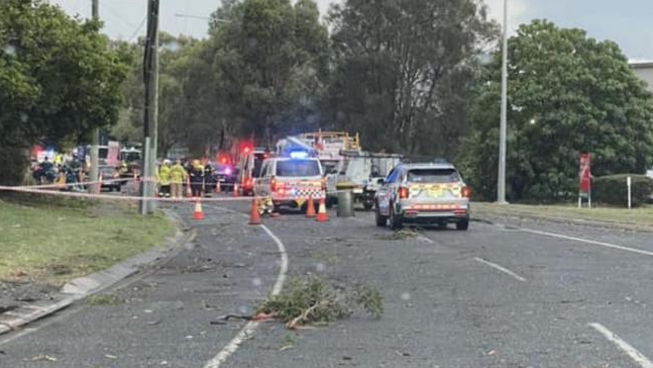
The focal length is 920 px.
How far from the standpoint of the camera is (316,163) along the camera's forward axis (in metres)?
29.9

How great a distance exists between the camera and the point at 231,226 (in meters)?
24.4

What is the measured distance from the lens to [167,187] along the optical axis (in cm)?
3731

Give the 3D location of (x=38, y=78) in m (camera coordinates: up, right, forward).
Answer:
(2.94, -8.02, 25.54)

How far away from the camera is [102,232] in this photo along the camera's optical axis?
20200mm

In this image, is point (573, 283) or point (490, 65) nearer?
point (573, 283)

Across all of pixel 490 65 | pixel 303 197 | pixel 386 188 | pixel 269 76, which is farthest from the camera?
pixel 269 76

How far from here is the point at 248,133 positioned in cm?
5931

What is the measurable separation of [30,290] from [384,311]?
15.9 ft

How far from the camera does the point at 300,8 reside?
58.8 meters

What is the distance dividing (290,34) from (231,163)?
33.0 feet

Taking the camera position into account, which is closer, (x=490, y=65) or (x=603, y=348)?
(x=603, y=348)

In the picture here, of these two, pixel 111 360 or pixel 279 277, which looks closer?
pixel 111 360

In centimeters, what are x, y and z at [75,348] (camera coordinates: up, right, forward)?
(-152, -233, 848)

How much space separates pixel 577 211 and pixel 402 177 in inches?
422

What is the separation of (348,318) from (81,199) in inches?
935

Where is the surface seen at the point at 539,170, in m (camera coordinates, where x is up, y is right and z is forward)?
(0.66, 10.38, 44.66)

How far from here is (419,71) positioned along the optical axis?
55816mm

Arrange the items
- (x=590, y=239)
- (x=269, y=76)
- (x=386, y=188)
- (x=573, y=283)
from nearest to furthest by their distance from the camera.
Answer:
(x=573, y=283), (x=590, y=239), (x=386, y=188), (x=269, y=76)

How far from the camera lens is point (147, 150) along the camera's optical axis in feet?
91.0

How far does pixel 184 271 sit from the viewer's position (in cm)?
1457

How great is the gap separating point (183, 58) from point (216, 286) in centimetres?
6258

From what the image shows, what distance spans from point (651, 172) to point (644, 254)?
1401 inches
